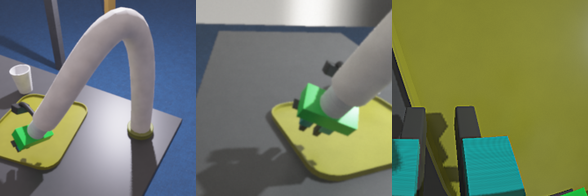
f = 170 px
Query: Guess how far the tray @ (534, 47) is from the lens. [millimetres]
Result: 131 mm
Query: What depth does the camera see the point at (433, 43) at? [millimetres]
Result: 137 mm
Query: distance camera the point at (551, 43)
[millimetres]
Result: 129 mm
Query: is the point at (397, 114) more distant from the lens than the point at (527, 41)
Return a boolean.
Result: true
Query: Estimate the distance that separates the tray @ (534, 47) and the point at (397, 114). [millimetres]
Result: 138 mm
